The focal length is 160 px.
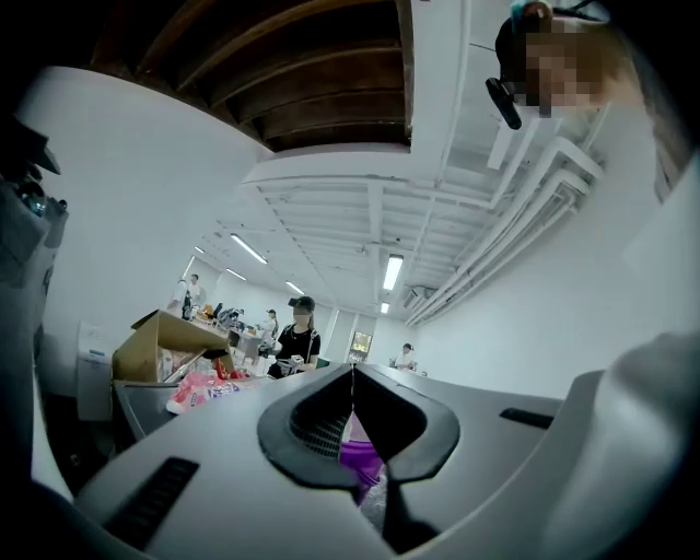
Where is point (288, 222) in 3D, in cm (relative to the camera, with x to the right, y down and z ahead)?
(-104.6, -105.6, 264.0)

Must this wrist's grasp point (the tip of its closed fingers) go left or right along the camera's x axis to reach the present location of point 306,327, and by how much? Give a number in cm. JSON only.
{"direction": "left", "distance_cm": 38.3}

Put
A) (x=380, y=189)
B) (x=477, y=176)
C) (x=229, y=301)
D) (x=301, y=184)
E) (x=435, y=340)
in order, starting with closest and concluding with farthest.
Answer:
(x=477, y=176) < (x=380, y=189) < (x=301, y=184) < (x=435, y=340) < (x=229, y=301)

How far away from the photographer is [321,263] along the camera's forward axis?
3809 millimetres

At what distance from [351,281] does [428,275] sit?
1983mm

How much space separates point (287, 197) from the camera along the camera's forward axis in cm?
204.4

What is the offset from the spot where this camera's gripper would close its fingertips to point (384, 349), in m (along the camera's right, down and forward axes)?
(1.043, 1.909, 4.578)

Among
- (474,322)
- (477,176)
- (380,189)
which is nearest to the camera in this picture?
(477,176)

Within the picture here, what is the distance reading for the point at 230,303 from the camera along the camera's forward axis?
4077 mm

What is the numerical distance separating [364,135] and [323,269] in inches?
129.47

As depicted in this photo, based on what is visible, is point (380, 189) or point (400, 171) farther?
point (380, 189)

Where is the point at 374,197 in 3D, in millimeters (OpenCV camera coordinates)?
(246, -842, 1485)

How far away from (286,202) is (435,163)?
1978 mm

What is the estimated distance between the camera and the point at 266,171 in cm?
138.6

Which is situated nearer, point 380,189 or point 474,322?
point 380,189

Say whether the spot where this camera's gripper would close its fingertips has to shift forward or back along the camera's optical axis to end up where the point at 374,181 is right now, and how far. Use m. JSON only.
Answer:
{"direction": "forward", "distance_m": 1.134}

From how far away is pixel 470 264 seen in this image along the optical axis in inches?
65.51

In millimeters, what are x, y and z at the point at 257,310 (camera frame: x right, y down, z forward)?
(-2561, 731, 4245)

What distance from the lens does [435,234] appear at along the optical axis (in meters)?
1.927

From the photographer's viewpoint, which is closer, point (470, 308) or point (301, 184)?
point (301, 184)

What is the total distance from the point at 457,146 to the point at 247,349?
16.199 ft

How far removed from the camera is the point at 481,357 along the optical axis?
1.661m

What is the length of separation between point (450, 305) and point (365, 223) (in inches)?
89.72

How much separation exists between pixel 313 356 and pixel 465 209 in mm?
2098

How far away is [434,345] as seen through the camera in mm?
3407

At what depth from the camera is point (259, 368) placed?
2.903 m

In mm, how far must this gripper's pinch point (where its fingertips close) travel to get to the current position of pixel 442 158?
1388
